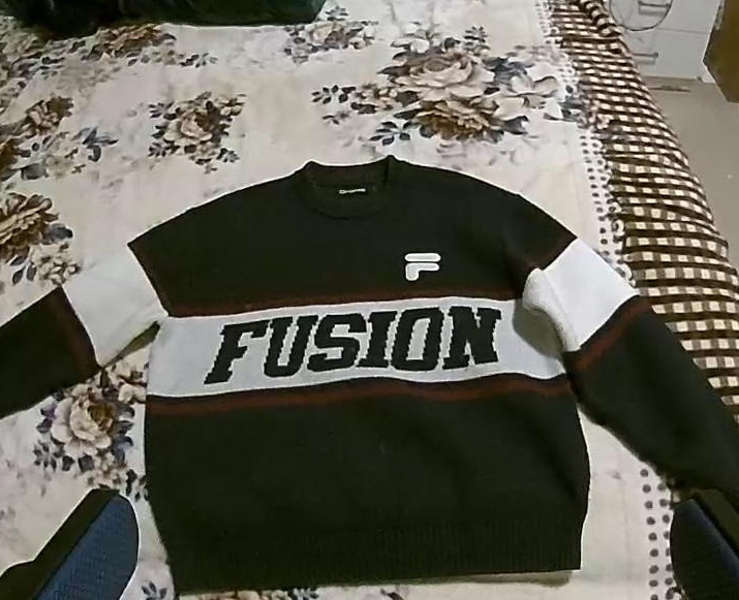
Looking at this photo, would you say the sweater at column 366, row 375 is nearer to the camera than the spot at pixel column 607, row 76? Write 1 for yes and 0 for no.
1
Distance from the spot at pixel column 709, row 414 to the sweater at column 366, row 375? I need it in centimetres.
41.6 cm
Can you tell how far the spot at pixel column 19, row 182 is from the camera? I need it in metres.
1.035 m
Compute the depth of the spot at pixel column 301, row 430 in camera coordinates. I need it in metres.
0.720 m
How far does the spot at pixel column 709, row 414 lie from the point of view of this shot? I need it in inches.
26.3 in
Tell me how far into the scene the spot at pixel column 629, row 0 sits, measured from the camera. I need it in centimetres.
158.0 cm
